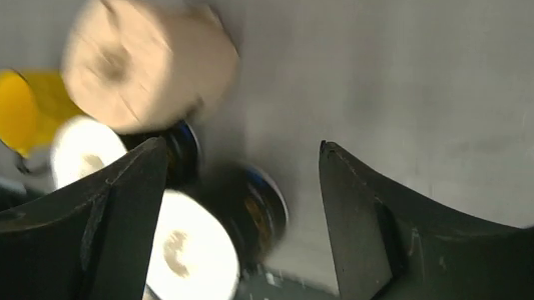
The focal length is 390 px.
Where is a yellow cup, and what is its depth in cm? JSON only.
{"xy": [38, 106], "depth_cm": 41.0}
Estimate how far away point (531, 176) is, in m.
0.29
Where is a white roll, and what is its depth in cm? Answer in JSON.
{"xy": [193, 266], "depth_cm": 29.9}
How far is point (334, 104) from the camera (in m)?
0.36
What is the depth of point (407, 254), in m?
0.07
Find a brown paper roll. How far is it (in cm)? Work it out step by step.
Pixel: (147, 65)
Opposite edges: (138, 130), (159, 7)
Size in pixels = sqrt((159 - 138)^2 + (130 - 7)^2) = 125 px
True size ≈ 9.9 cm
Depth = focal length * true size / size in pixels = 390 * 9.9 / 125 = 30.9 cm
